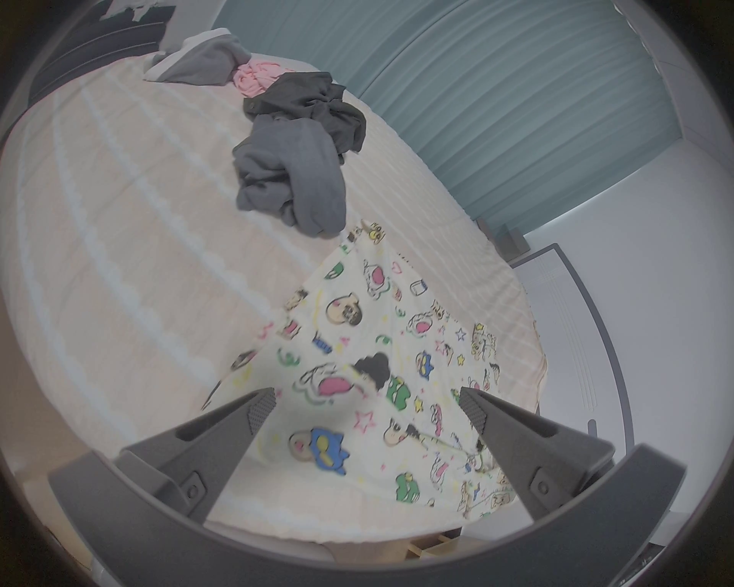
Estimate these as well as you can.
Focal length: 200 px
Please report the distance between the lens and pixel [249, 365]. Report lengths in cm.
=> 13.7 cm
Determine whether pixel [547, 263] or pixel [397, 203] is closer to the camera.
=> pixel [397, 203]
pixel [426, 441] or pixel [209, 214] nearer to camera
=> pixel [209, 214]
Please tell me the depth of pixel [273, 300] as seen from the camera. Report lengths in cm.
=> 18.6 cm
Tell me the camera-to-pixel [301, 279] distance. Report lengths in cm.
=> 21.6 cm
